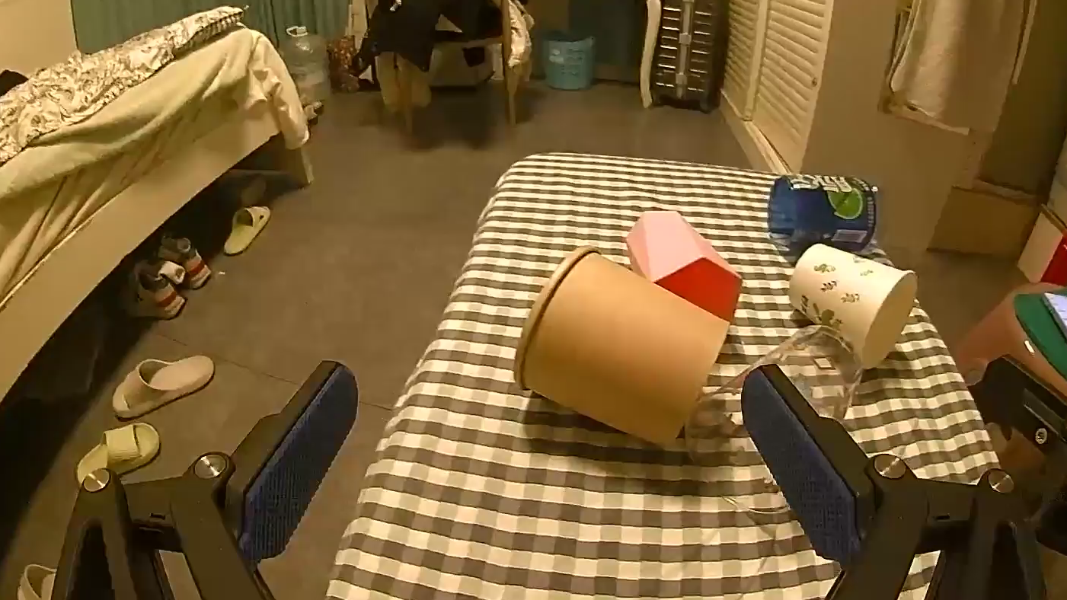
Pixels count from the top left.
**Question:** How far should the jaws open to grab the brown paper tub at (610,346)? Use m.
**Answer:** 0.086 meters.

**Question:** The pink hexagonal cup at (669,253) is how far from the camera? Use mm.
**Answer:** 288 millimeters.

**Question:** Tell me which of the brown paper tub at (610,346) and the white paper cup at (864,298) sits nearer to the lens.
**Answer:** The brown paper tub.

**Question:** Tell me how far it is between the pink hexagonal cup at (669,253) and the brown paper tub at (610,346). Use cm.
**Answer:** 10.2 centimeters.

